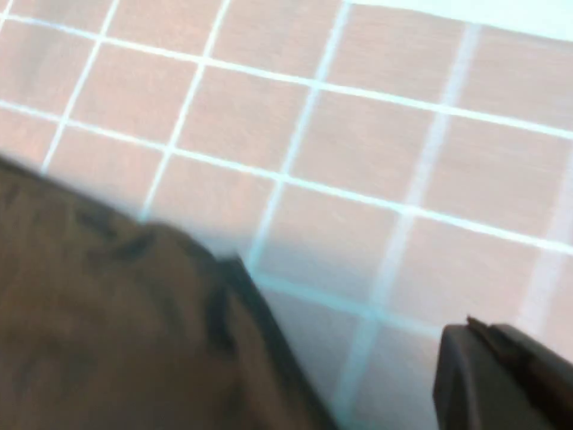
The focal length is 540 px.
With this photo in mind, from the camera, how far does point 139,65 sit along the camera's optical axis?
224mm

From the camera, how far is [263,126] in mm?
206

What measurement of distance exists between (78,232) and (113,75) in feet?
0.220

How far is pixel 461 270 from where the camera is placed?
17.9 cm

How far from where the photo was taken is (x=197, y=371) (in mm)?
189

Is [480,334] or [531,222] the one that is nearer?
[480,334]

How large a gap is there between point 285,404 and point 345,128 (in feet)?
0.324

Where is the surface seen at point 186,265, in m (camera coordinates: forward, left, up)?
(0.198, 0.037, -0.019)

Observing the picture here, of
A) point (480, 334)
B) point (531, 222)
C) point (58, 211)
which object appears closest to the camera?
point (480, 334)

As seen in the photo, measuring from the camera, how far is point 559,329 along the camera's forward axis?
16.9cm

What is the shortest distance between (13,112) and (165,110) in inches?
2.79

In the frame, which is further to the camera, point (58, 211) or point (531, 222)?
point (58, 211)

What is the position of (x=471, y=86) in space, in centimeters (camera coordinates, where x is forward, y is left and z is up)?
(19.1, -6.4, 4.5)

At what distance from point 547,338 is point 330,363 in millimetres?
68

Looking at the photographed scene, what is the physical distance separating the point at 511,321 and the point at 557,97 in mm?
76

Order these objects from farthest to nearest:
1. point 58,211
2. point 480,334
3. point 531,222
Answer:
point 58,211 > point 531,222 > point 480,334

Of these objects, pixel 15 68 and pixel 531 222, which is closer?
pixel 531 222

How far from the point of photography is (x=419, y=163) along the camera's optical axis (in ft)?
0.621

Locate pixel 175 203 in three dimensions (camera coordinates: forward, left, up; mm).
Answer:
(207, 43, 4)

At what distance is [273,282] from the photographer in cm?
19.2

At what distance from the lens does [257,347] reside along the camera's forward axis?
0.610ft

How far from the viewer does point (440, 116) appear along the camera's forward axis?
0.191 meters
